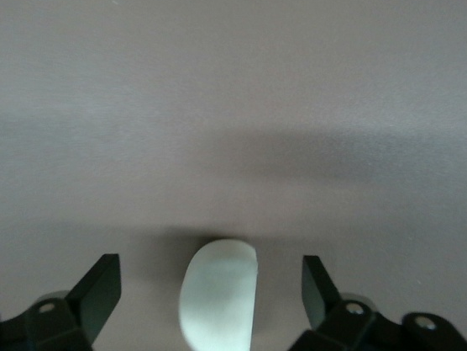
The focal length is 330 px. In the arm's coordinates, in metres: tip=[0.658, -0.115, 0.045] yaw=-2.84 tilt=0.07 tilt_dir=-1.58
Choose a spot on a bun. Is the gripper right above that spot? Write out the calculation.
Bun: pixel (219, 294)
Where the gripper would land: (212, 262)
Error right in the image: about 0.004 m
Error up in the image: about -0.014 m
Image right, in the arm's axes = (cos(yaw), sin(yaw)) = (cos(-2.84), sin(-2.84)) = (-0.955, -0.297)
Image up, in the arm's axes = (-sin(yaw), cos(yaw)) = (0.297, -0.955)
Move = error right * image right + error up * image up = 0.004 * (-0.955, -0.297) + (-0.014) * (0.297, -0.955) = (-0.008, 0.012) m
Target = tip + move = (0.658, -0.115) + (-0.008, 0.012) = (0.650, -0.103) m
Distance to move = sqrt((-0.008)^2 + 0.012^2) = 0.014 m
Lined up (within 0.02 m)? 0.014 < 0.02, so yes
